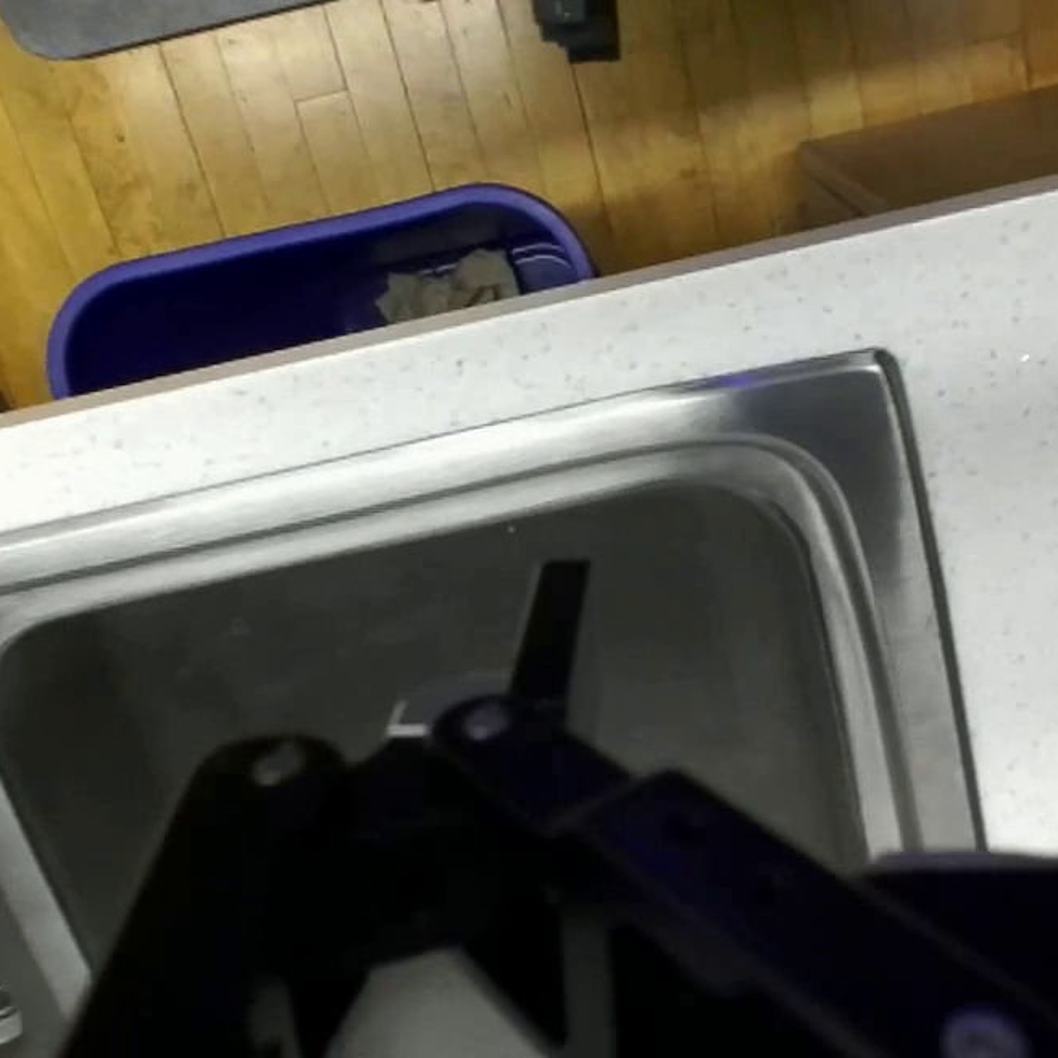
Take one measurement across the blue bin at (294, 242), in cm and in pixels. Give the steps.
Actual size ≈ 36.7 cm
Opposite edges: (48, 341), (568, 223)
Size in pixels = √((568 - 48)² + (341 - 223)²) = 533 px
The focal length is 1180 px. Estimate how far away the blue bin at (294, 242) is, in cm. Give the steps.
Distance from the camera = focal length · actual size / size in pixels = 1180 · 36.7 / 533 = 81.2 cm
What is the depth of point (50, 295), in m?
1.296
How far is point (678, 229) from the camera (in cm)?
129.3
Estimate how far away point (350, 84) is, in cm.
123.5
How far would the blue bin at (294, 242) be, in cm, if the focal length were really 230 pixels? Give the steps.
Distance from the camera = focal length · actual size / size in pixels = 230 · 36.7 / 533 = 15.8 cm
